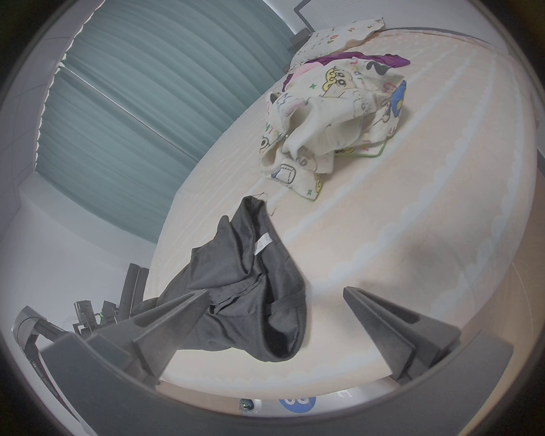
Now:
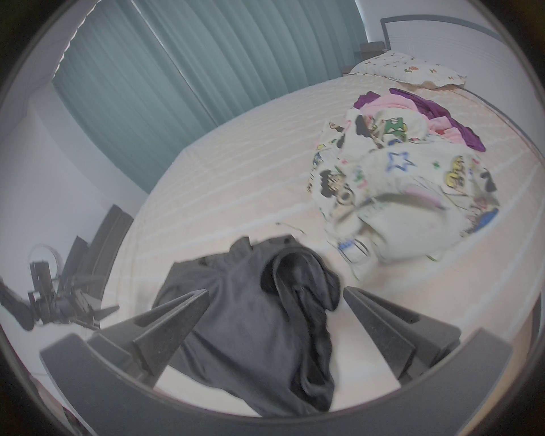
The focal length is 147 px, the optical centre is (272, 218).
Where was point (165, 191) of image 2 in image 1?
[170, 228]
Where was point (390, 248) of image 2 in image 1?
[293, 149]
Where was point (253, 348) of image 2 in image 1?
[243, 292]
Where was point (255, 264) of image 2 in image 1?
[234, 227]
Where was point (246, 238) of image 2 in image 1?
[225, 216]
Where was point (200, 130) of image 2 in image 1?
[185, 171]
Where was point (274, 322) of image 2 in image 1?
[254, 261]
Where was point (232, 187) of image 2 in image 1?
[216, 195]
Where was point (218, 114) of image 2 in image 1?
[196, 151]
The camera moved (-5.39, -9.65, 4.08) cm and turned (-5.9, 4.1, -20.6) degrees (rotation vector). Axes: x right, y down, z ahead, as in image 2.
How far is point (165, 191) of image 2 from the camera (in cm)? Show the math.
Match in image 1: (170, 228)
Lens distortion: too large to triangulate
Estimated depth ≈ 64.2 cm
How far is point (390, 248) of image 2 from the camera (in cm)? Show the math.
Match in image 1: (293, 149)
Lens distortion: too large to triangulate
Estimated depth ≈ 9.4 cm
